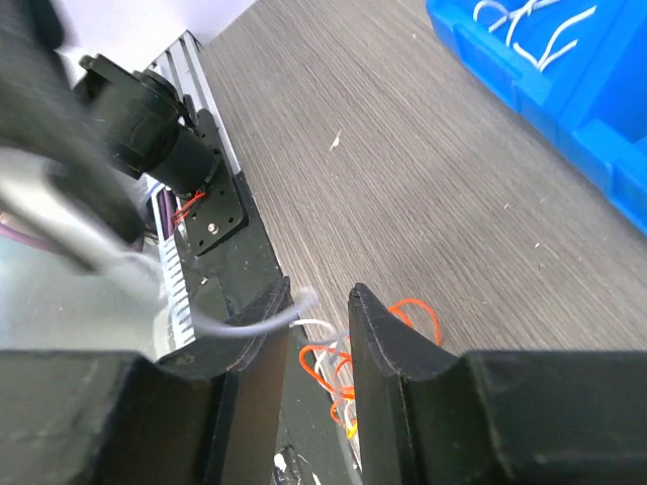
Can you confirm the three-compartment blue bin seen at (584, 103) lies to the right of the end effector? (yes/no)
yes
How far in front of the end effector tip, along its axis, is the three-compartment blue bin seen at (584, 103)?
0.100 m
